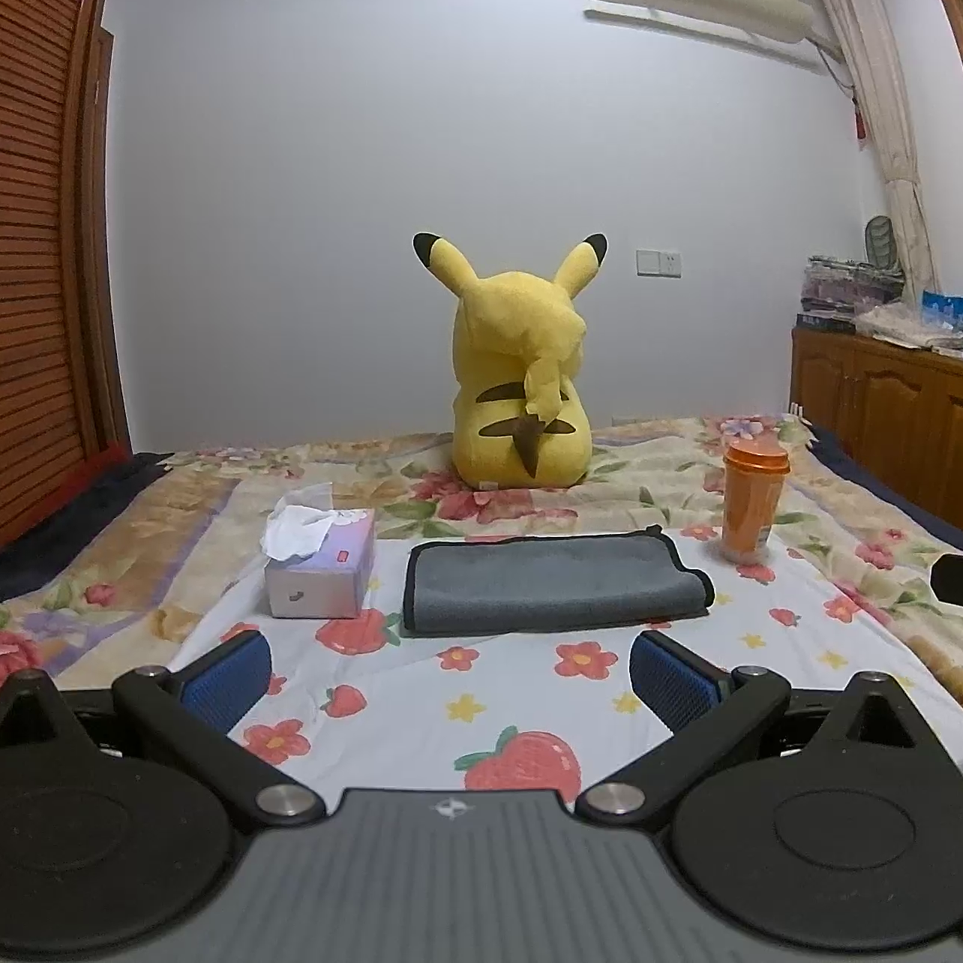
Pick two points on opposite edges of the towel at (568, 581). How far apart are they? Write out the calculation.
Real span ≈ 30.2 cm
Edge pixels: (403, 593), (704, 572)
Span in the image = √((704 - 403)² + (593 - 572)²) = 302 px
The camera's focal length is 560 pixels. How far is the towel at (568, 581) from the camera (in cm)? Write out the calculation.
Distance from the camera = focal length · real span / span in the image = 560 · 30.2 / 302 = 56.0 cm
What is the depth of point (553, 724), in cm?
38.0
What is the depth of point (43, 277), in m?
0.685
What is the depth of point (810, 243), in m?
1.669
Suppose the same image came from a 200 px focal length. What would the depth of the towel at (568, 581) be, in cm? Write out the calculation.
Distance from the camera = focal length · real span / span in the image = 200 · 30.2 / 302 = 20.0 cm
